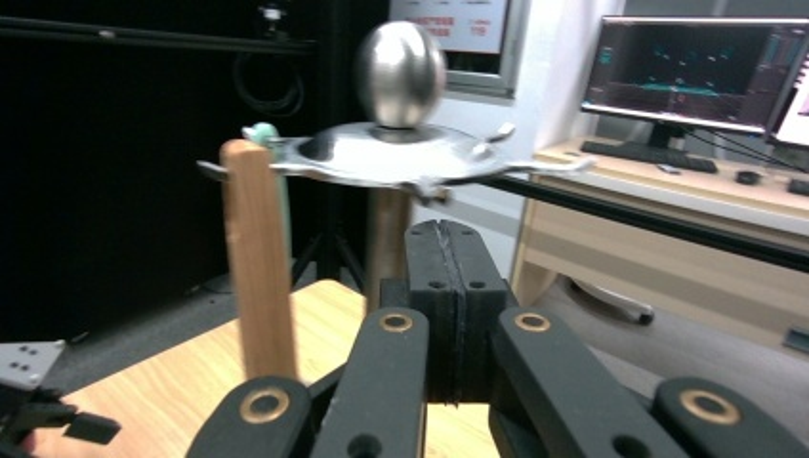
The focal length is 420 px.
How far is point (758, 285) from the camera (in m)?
1.159
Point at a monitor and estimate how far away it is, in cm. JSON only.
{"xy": [689, 71], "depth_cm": 143.0}
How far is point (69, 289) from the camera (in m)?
1.295
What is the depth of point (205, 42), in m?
1.225
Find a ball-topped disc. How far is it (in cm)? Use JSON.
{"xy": [399, 62], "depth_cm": 13.5}
